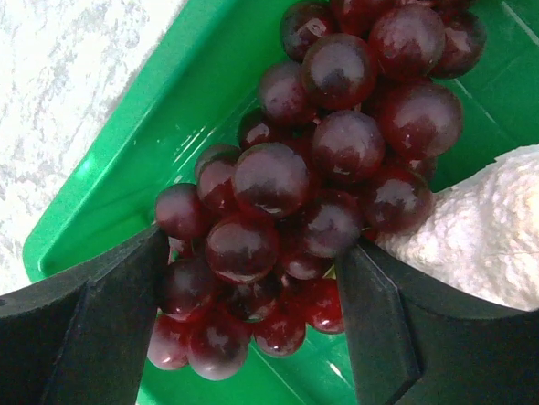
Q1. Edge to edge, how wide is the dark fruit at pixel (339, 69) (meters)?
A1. Something like 0.02 meters.

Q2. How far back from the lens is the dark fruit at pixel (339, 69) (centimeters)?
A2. 10 centimeters.

